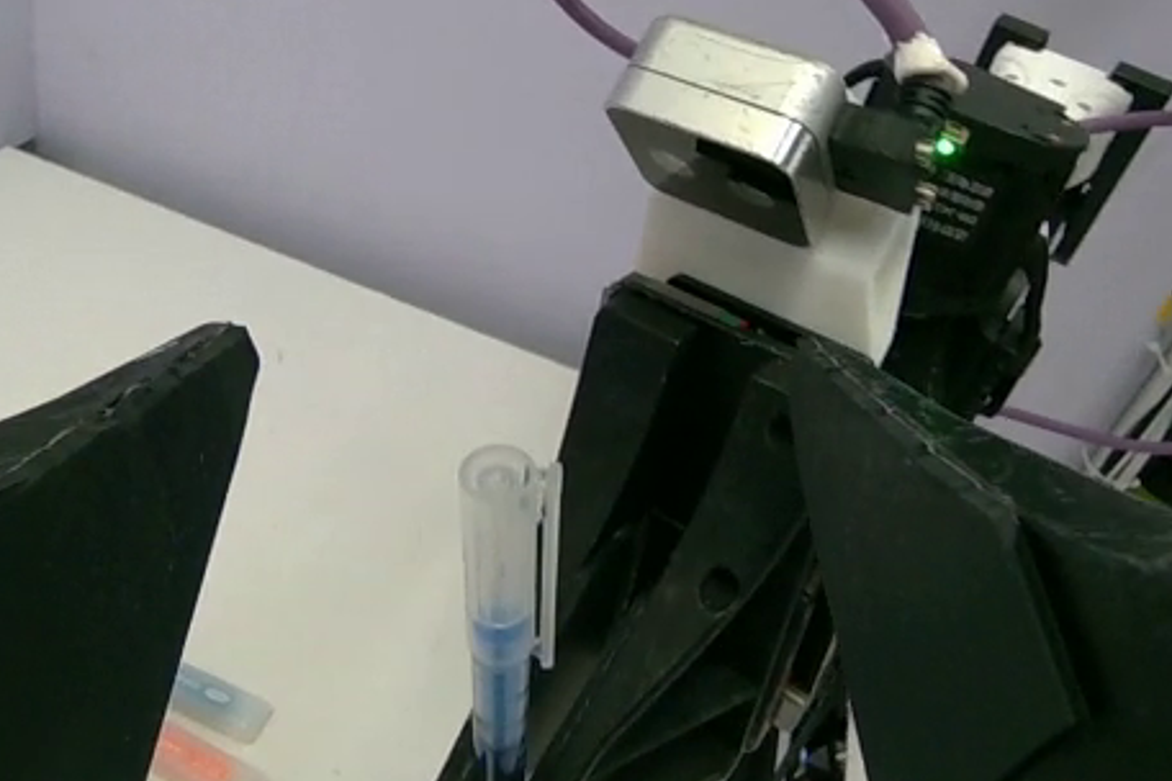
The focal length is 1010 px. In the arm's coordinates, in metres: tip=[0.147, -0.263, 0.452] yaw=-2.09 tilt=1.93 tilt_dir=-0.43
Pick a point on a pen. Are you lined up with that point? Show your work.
Pen: pixel (499, 607)
Where the gripper would land if it went straight down: below the image
Error right in the image ≈ 0.012 m
Error up in the image ≈ 0.016 m
Image right, in the arm's axes = (cos(yaw), sin(yaw)) = (cos(-2.09), sin(-2.09)) = (-0.496, -0.868)
Image up, in the arm's axes = (-sin(yaw), cos(yaw)) = (0.868, -0.496)
Move = error right × image right + error up × image up = 0.012 × (-0.496, -0.868) + 0.016 × (0.868, -0.496) = (0.008, -0.018) m
Goal = tip + move = (0.147, -0.263) + (0.008, -0.018) = (0.155, -0.281) m
Length of the move = √(0.008² + (-0.018)²) = 0.01970 m
Lined up (within 0.02 m)? 0.01970 < 0.02, so yes
